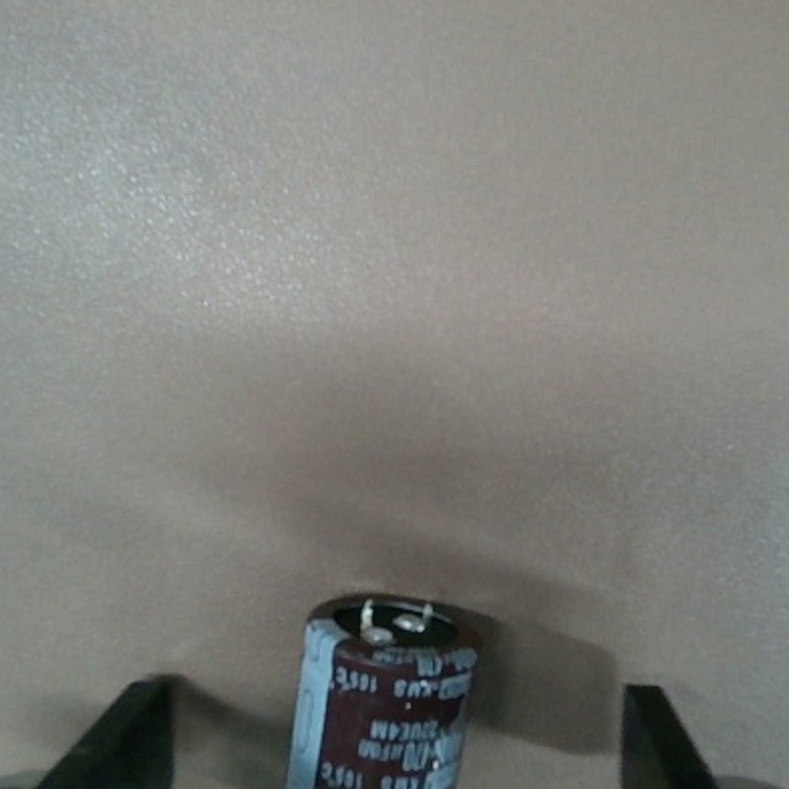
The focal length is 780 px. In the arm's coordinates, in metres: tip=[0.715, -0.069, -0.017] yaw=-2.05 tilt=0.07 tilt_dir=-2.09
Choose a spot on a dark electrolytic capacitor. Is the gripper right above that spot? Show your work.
Dark electrolytic capacitor: at (387, 671)
Spot straight below the gripper: (396, 728)
Error right in the picture ≈ 0.000 m
Error up in the picture ≈ 0.029 m
Picture right, in the arm's axes = (cos(yaw), sin(yaw)) = (cos(-2.05), sin(-2.05)) = (-0.461, -0.887)
Picture up, in the arm's axes = (-sin(yaw), cos(yaw)) = (0.887, -0.461)
Move = error right * picture right + error up * picture up = 0.000 * (-0.461, -0.887) + 0.029 * (0.887, -0.461) = (0.026, -0.013) m
New position = tip + move = (0.715, -0.069) + (0.026, -0.013) = (0.741, -0.082) m
Length of the move = sqrt(0.026^2 + (-0.013)^2) = 0.029 m
Lined up (within 0.02 m)? 0.029 >= 0.02, so no
